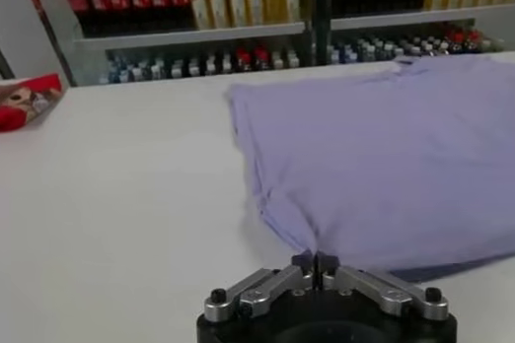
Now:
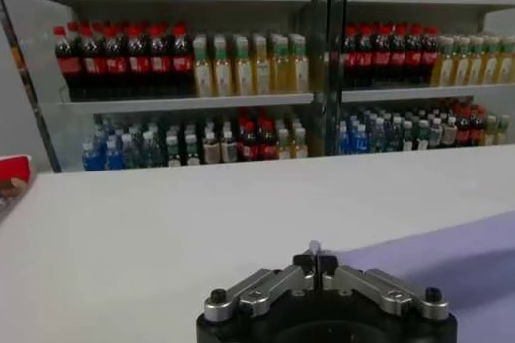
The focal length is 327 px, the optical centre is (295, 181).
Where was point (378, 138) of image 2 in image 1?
hidden
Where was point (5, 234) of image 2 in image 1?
[53, 121]
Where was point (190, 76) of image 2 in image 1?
[188, 10]
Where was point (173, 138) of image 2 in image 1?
[177, 70]
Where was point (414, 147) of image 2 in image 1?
hidden
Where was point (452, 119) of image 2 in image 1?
[444, 45]
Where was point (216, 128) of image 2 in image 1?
[217, 61]
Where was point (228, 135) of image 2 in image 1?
[227, 67]
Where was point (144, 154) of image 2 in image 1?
hidden
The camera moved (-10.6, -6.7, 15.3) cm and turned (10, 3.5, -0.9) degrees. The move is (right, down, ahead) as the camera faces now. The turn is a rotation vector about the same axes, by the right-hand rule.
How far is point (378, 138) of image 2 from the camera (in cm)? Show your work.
In image 1: hidden, so can't triangulate
Depth ≈ 139.9 cm
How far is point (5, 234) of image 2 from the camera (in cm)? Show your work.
In image 1: (53, 121)
Lens distortion: small
Without the rotation = (53, 121) rotated by (-10, -3.5, 0.9) degrees = (26, 173)
Shift in y = 173 - 234 = -61 px
Pixels from centre = 173 - 181 = -8 px
Depth = (focal length * move down - pixels from centre * move ahead) / shift = (327 * (-6.7) - (-8) * 15.3) / (-61) = (-2190.9 - (-122.4)) / (-61) = -2068.5 / (-61) = 33.9 cm
